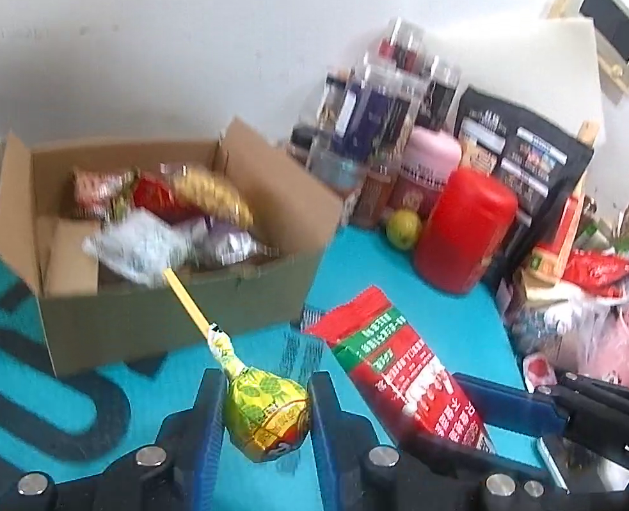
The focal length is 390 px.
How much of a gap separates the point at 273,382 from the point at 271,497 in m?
0.18

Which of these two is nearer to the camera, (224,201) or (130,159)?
(224,201)

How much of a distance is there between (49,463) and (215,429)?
0.20 metres

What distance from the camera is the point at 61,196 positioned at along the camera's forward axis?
376mm

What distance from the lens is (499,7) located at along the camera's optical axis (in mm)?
510

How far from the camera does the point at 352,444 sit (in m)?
0.08

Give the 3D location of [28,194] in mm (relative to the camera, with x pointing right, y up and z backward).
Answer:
(-238, 57, -265)

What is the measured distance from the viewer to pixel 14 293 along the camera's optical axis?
281 millimetres

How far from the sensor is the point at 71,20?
1.772ft

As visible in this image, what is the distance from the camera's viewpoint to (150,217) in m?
0.35

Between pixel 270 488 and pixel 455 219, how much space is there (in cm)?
37.2

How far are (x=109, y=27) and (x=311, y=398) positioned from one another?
73.7cm

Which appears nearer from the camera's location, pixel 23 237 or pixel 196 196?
pixel 23 237

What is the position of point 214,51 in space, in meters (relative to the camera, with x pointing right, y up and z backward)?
(-0.159, 0.351, -0.591)

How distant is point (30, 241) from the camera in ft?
0.73

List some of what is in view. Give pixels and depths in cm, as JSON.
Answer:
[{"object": "lollipop", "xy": [265, 410], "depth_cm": 9.9}, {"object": "open cardboard box", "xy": [162, 307], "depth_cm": 25.5}, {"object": "tall red tin", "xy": [466, 231], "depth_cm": 46.3}]

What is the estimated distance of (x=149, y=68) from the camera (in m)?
0.60

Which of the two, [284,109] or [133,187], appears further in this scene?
[284,109]
